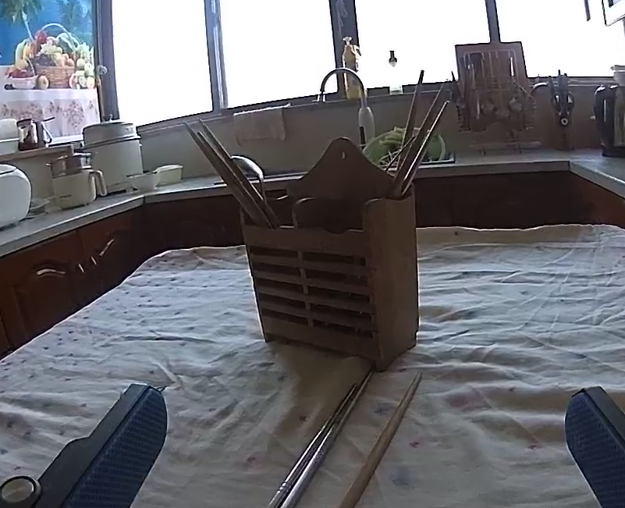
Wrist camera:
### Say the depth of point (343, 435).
0.30 metres

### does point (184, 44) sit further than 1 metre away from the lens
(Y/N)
Y

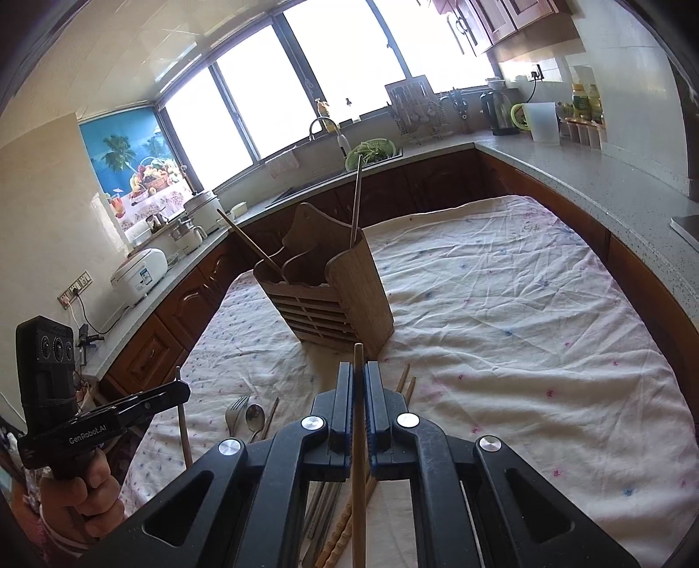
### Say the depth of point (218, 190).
1.93 metres

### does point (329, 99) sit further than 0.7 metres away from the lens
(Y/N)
Y

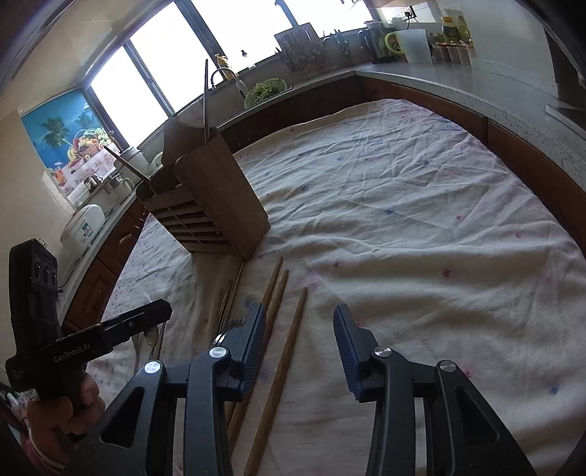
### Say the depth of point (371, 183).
0.26 metres

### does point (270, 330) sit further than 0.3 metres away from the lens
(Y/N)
N

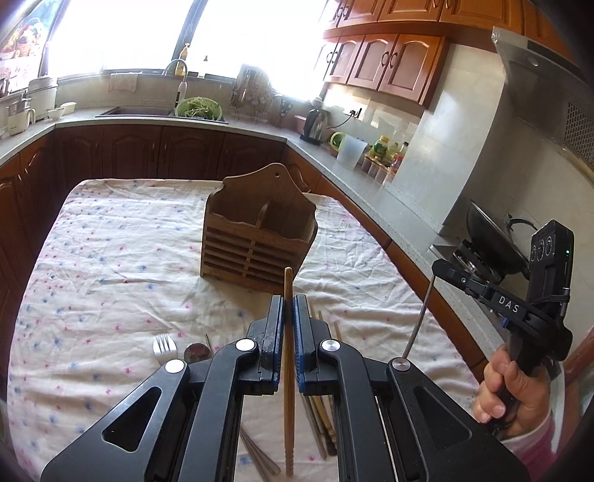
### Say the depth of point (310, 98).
1.76 metres

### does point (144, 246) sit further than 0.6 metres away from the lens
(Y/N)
N

